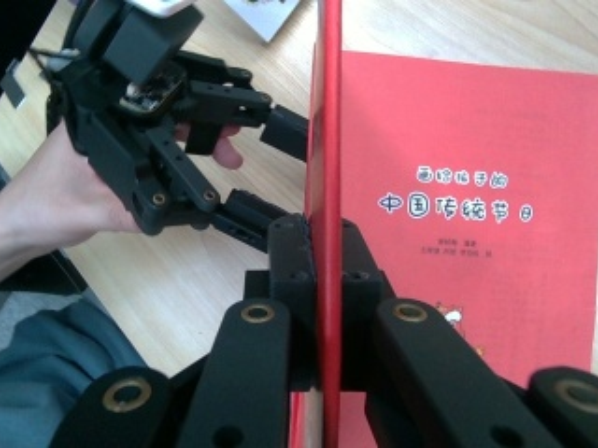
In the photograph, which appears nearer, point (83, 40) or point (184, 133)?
point (83, 40)

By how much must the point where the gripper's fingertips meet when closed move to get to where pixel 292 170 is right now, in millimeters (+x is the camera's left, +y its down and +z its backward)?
(8, -49, -216)

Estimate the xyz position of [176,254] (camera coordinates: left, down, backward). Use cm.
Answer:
(11.0, 2.8, -36.0)

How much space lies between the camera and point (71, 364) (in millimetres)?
393

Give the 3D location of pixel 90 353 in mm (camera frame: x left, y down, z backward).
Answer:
(210, 131, -396)

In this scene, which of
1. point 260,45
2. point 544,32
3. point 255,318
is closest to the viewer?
point 255,318

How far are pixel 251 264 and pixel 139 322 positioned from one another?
129mm

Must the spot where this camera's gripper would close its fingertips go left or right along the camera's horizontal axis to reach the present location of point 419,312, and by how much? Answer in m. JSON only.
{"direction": "right", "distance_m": 0.018}

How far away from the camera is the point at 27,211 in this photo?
0.224 m

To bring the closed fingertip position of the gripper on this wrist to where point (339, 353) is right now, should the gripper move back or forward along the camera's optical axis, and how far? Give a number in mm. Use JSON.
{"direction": "back", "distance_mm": 46}

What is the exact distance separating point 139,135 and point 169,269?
202 mm

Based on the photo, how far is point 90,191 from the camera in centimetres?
21.9

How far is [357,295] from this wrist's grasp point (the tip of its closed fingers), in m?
0.039

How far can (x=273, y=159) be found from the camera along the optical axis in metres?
0.335

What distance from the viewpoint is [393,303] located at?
7.3 cm

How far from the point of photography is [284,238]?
0.319 ft

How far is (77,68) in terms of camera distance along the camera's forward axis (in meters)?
0.181

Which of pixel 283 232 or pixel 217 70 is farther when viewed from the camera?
pixel 217 70

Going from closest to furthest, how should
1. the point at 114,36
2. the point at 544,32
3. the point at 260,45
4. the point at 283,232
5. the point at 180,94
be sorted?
the point at 283,232
the point at 114,36
the point at 180,94
the point at 544,32
the point at 260,45

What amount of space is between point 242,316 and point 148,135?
0.140m

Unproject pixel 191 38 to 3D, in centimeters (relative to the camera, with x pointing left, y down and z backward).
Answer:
(10.0, -17.2, -36.9)

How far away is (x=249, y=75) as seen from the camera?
0.249m

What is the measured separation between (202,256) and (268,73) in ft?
0.545

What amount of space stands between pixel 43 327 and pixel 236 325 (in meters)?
0.433

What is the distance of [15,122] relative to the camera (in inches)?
17.66

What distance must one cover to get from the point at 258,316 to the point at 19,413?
340mm

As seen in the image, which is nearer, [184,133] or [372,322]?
[372,322]
